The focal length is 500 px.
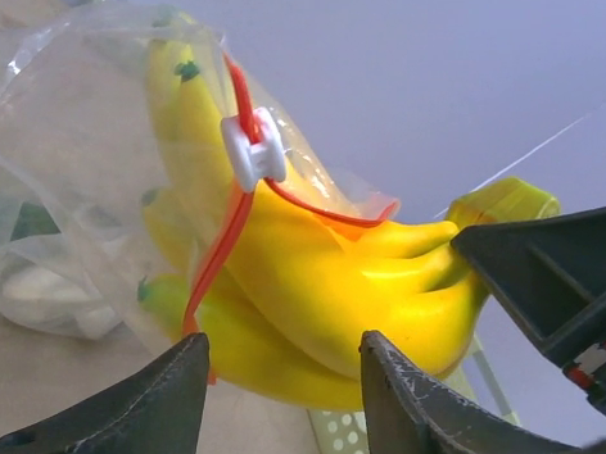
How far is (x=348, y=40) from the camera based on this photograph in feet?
2.049

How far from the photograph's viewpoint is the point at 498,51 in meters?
0.695

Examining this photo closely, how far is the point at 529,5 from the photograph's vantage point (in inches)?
25.56

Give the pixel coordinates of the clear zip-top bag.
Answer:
[60, 204]

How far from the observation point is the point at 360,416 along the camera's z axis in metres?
0.382

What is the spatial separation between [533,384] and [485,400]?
189mm

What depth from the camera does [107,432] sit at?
7.5cm

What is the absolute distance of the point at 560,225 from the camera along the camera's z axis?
196 millimetres

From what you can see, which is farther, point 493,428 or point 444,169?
point 444,169

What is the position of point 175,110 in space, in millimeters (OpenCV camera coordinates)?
(-37, -34, 149)

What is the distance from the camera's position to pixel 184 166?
151 mm

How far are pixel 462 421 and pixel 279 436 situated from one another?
33.2 cm

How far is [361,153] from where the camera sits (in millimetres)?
777

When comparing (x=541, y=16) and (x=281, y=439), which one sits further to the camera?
(x=541, y=16)

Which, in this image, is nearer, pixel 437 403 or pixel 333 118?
pixel 437 403

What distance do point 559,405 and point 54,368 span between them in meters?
0.682

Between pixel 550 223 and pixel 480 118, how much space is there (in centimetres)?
63.4

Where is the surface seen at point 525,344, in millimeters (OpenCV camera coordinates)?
(346, 182, 755)
